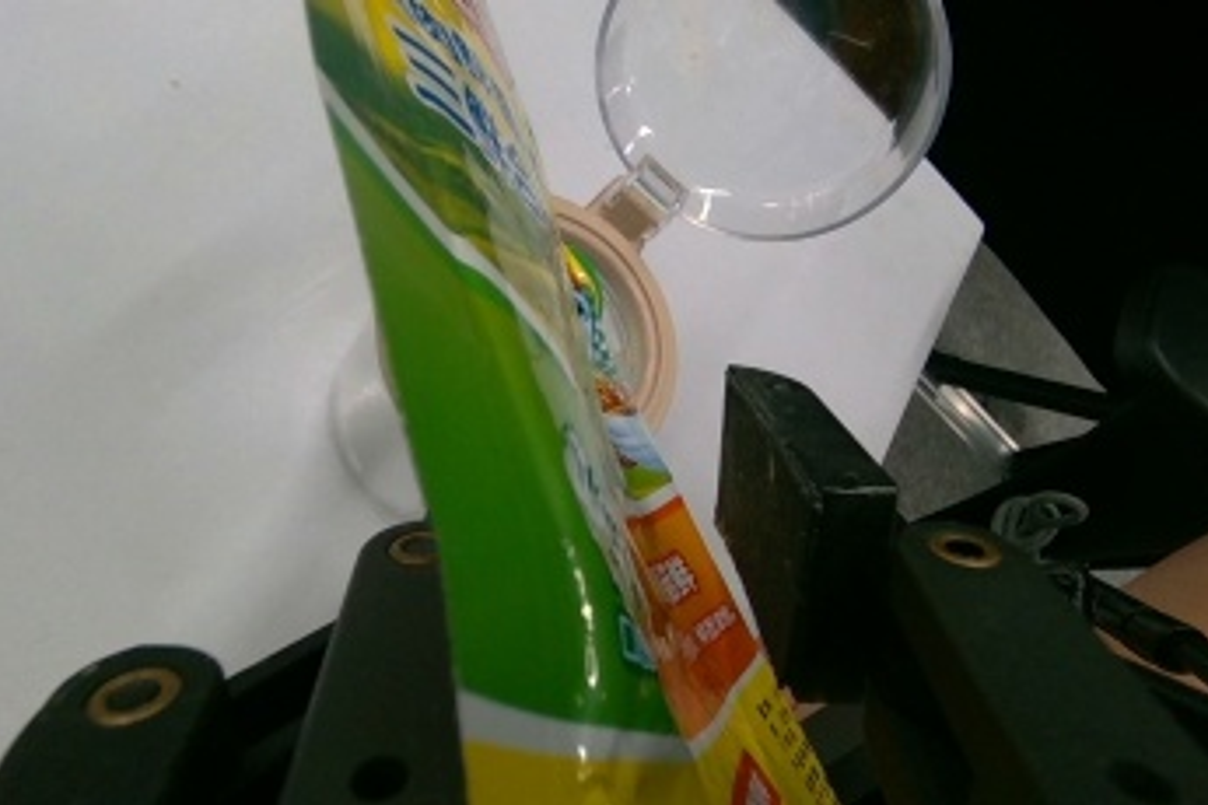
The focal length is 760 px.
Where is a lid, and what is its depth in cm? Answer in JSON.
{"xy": [772, 106], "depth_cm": 18.2}
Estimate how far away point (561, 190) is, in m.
0.323
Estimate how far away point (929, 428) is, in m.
1.361
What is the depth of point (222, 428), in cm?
24.1
